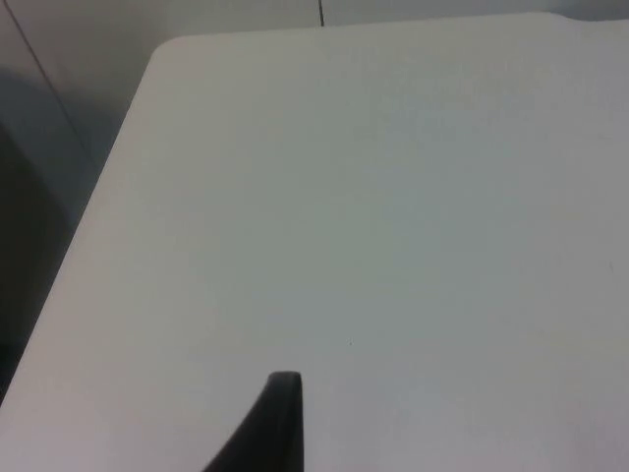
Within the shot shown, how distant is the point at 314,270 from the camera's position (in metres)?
0.504

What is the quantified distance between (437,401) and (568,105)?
0.352 m

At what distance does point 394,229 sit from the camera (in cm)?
52.5

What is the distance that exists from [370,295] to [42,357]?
26.0 cm

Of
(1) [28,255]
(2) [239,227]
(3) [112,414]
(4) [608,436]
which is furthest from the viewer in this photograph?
(1) [28,255]

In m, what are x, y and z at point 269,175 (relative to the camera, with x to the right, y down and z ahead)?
(-0.047, -0.070, 0.587)

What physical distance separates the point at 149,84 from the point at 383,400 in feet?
1.581

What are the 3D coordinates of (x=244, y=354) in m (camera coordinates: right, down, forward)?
(-0.056, 0.082, 0.458)

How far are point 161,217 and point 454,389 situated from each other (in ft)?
1.006

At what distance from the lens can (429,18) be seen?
738 mm

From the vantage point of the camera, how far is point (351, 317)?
0.471m

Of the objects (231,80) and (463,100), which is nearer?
(463,100)

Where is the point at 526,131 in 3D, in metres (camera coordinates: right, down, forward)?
(0.202, -0.112, 0.588)

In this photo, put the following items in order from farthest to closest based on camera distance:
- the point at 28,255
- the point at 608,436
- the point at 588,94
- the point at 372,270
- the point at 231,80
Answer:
the point at 28,255 → the point at 231,80 → the point at 588,94 → the point at 372,270 → the point at 608,436

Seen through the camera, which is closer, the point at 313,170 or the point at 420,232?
the point at 420,232

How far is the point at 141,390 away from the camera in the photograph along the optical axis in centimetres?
44.6

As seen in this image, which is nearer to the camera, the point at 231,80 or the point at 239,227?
the point at 239,227

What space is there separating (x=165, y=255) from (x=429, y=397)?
259 millimetres

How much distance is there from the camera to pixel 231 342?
46.6 cm

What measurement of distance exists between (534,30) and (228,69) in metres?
0.356

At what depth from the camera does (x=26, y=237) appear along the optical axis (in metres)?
1.099

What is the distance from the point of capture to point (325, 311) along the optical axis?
477 mm

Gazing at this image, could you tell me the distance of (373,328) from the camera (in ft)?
1.514
